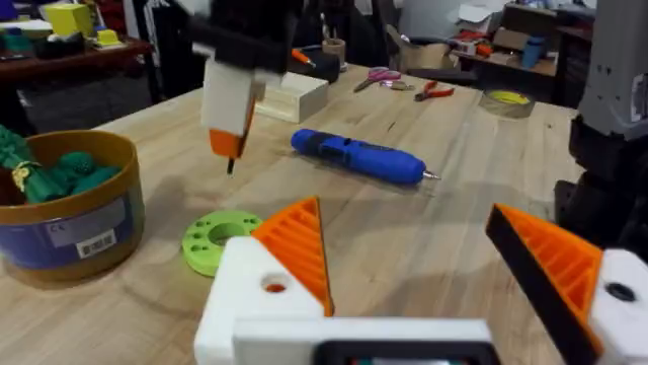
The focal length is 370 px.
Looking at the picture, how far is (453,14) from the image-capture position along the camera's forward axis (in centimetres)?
217.2

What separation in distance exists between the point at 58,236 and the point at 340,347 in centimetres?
30.9

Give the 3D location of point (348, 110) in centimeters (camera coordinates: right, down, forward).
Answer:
(5.6, -15.5, 74.9)

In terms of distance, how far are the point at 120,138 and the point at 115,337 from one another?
19.8 centimetres

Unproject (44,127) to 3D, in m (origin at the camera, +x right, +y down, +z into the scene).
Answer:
(-1.840, -0.392, 2.447)

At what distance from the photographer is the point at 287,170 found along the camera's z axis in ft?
1.768

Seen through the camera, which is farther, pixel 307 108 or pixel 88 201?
pixel 307 108

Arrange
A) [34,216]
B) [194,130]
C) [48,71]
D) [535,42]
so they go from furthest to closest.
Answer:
[535,42], [48,71], [194,130], [34,216]

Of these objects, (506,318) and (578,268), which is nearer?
(578,268)

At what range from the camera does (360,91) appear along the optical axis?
84.2cm

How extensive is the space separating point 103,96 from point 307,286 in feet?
11.056

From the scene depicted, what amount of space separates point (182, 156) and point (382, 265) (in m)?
0.343

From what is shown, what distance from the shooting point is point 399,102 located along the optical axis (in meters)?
0.800

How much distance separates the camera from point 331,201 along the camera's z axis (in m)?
0.483

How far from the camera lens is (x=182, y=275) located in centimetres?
36.3

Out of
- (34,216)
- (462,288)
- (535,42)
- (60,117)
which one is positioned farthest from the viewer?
(60,117)

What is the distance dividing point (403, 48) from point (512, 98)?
959 millimetres

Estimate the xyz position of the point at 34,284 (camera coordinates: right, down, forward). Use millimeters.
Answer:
(-267, 91, 343)

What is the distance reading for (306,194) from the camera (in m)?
0.492

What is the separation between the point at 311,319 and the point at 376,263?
0.981ft

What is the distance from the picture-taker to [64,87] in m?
3.053

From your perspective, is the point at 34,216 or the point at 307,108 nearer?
the point at 34,216

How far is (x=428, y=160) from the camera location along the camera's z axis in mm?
589
